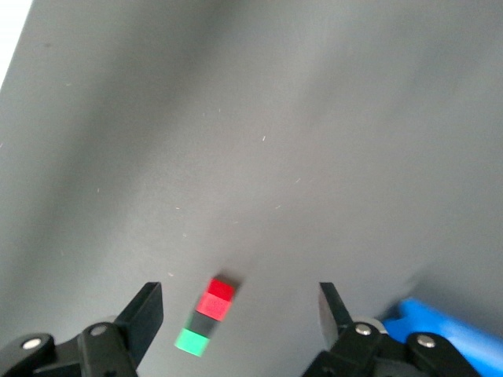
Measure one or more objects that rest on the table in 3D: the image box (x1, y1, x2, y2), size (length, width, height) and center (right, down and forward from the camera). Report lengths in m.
- red black green block: [174, 278, 235, 357]; [0.110, 0.043, 0.035]; [-0.065, 0.182, 0.432] m

